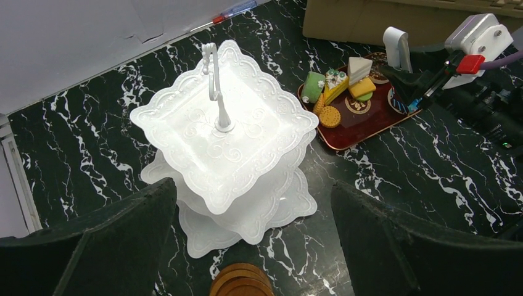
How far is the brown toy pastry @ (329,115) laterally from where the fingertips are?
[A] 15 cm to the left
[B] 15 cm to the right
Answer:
B
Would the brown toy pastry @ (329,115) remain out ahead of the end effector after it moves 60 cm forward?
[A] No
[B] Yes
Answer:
A
